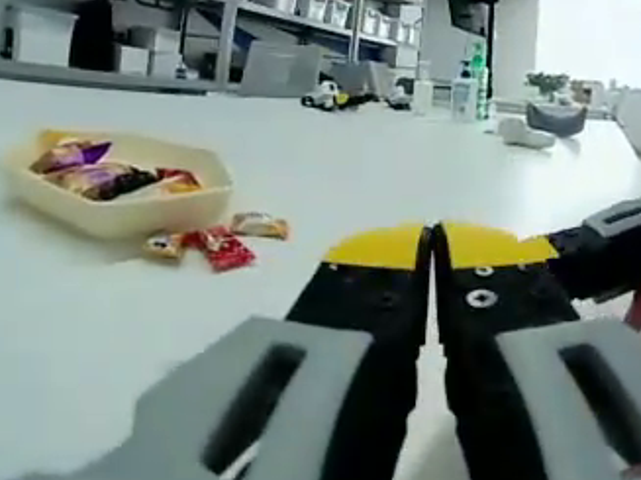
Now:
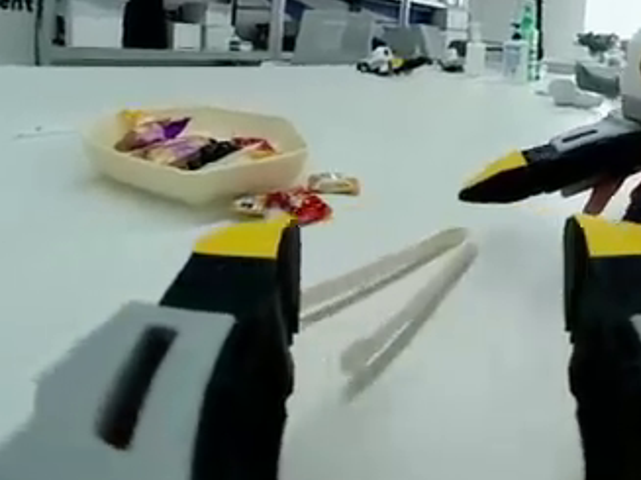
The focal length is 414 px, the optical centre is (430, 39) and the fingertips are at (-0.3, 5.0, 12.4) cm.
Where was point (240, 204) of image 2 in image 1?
[153, 243]
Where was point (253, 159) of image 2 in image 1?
[172, 193]
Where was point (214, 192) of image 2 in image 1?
[127, 228]
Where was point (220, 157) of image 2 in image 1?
[135, 189]
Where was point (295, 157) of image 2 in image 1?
[218, 194]
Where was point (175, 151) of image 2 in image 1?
[90, 178]
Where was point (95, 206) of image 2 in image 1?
[3, 234]
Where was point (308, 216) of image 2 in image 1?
[226, 261]
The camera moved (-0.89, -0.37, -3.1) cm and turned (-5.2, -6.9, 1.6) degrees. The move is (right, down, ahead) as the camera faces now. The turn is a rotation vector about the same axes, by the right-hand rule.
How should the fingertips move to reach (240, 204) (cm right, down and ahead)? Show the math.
Same point in image 1: (153, 243)
Lens distortion: too large to triangulate
Depth by eye ≈ 23.6 cm
Right of the camera ≈ -12.5 cm
Down from the camera ≈ 10.9 cm
Offset = (right, down, depth) - fingertips = (-12.5, 10.9, 23.6) - (-0.3, 5.0, 12.4) = (-12.2, 5.9, 11.2) cm
Would the fingertips close on that exact spot? no
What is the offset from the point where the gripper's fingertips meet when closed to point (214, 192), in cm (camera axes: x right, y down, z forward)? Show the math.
Same point in image 1: (127, 228)
Lens distortion: too large to triangulate
Depth by eye ≈ 23.2 cm
Right of the camera ≈ -14.2 cm
Down from the camera ≈ 10.1 cm
Offset = (right, down, depth) - fingertips = (-14.2, 10.1, 23.2) - (-0.3, 5.0, 12.4) = (-13.9, 5.1, 10.8) cm
Would the fingertips close on that exact spot? no
